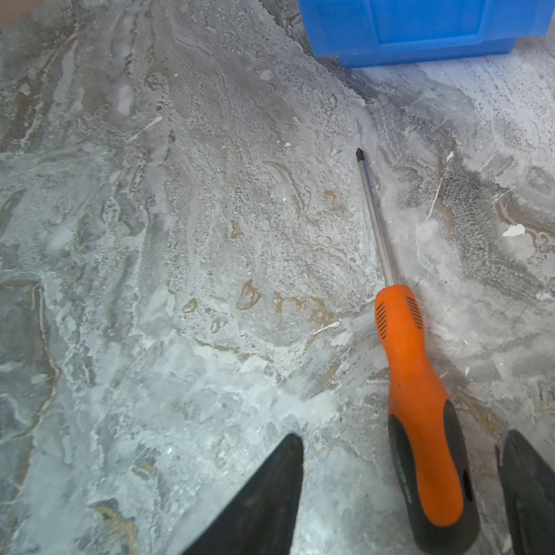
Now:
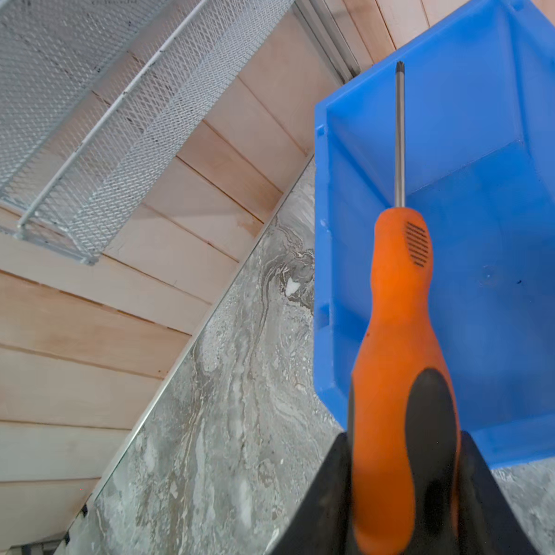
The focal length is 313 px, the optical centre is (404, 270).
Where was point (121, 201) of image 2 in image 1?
out of view
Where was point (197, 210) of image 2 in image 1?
out of view
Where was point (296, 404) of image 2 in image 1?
[200, 38]
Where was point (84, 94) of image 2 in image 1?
out of view
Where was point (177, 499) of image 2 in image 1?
[30, 96]
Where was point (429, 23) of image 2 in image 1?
out of view
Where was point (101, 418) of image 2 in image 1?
out of view
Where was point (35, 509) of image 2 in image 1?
out of view
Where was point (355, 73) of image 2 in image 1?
out of view
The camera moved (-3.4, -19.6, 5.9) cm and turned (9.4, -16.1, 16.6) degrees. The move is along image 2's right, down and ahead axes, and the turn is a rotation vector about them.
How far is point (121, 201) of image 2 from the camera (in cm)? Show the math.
Match in image 1: out of view, so can't triangulate
Estimated depth ≈ 25.2 cm
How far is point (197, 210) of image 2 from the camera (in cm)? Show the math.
Match in image 1: out of view, so can't triangulate
Estimated depth ≈ 41.8 cm
